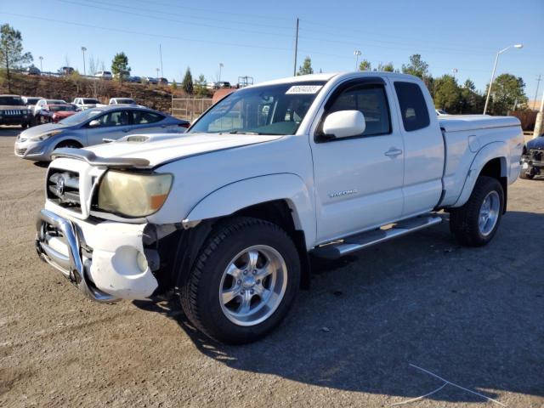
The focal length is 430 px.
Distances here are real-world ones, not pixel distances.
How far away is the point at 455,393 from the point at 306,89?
8.56 feet

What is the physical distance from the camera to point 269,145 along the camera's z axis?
10.4ft

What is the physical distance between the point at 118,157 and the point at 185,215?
2.08 feet

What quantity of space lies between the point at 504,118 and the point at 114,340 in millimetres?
5393

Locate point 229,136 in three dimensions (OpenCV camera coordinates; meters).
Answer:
(-0.37, -0.58, 3.64)

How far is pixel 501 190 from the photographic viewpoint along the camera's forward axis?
18.1ft

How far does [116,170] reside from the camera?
2828 mm

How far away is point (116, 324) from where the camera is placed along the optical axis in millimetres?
3357

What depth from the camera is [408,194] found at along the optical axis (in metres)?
4.27

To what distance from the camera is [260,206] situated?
3279 mm

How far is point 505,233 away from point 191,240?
5.07 m

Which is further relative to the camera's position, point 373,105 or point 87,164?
point 373,105

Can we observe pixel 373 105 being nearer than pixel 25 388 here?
No

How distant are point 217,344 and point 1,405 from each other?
1.34 meters

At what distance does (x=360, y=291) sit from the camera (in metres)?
4.05

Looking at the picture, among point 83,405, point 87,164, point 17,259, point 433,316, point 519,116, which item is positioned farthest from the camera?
point 519,116

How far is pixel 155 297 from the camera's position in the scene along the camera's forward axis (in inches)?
112

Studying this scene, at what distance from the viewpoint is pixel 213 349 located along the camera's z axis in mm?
3057

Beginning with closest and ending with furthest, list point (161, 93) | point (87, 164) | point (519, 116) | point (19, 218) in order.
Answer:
point (87, 164)
point (19, 218)
point (519, 116)
point (161, 93)

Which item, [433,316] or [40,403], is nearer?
[40,403]

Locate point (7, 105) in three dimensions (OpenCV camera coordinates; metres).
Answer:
(-14.33, -5.31, 23.02)

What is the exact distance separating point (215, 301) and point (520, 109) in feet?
201

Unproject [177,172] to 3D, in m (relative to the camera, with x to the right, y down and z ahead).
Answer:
(-0.59, -0.19, 2.67)
